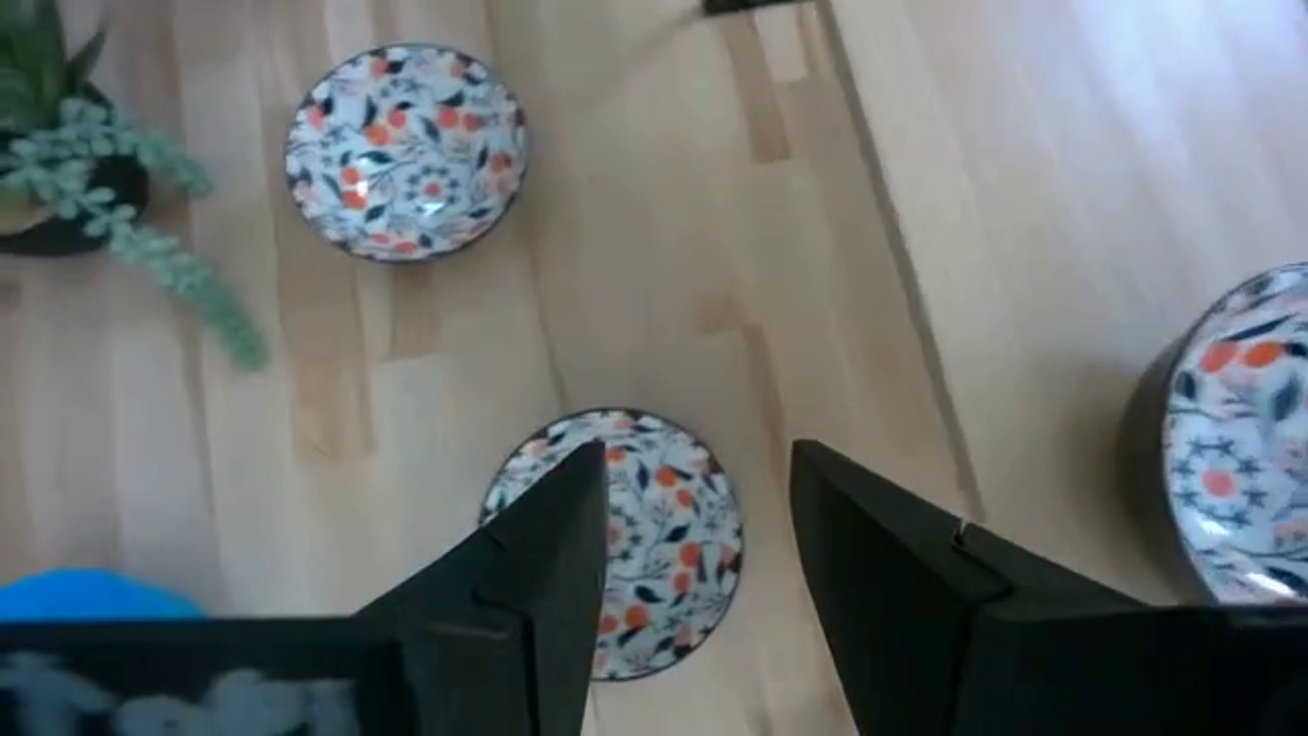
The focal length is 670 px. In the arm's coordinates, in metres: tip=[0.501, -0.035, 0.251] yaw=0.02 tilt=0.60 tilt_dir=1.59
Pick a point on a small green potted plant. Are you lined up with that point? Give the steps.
Small green potted plant: at (78, 156)
Going straight down, the gripper lands at: (670, 517)
Gap right in the picture ≈ -0.279 m
Gap up in the picture ≈ 0.161 m
Picture right, in the arm's axes = (cos(yaw), sin(yaw)) = (cos(0.02), sin(0.02)) = (1.000, 0.020)
Picture up, in the arm's axes = (-sin(yaw), cos(yaw)) = (-0.020, 1.000)
Move = gap right × picture right + gap up × picture up = -0.279 × (1.000, 0.020) + 0.161 × (-0.020, 1.000) = (-0.282, 0.155) m
New position = tip + move = (0.501, -0.035) + (-0.282, 0.155) = (0.219, 0.120) m
Distance to move = √((-0.282)² + 0.155²) = 0.322 m
Lined up (within 0.02 m)? 0.322 ≥ 0.02, so no
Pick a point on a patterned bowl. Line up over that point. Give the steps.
Patterned bowl: at (405, 144)
Going straight down, the gripper lands at: (670, 517)
Gap right in the picture ≈ -0.149 m
Gap up in the picture ≈ 0.203 m
Picture right, in the arm's axes = (cos(yaw), sin(yaw)) = (cos(0.02), sin(0.02)) = (1.000, 0.020)
Picture up, in the arm's axes = (-sin(yaw), cos(yaw)) = (-0.020, 1.000)
Move = gap right × picture right + gap up × picture up = -0.149 × (1.000, 0.020) + 0.203 × (-0.020, 1.000) = (-0.153, 0.200) m
New position = tip + move = (0.501, -0.035) + (-0.153, 0.200) = (0.348, 0.165) m
Distance to move = √((-0.153)² + 0.200²) = 0.252 m
Lined up already (within 0.02 m)? 0.252 ≥ 0.02, so no
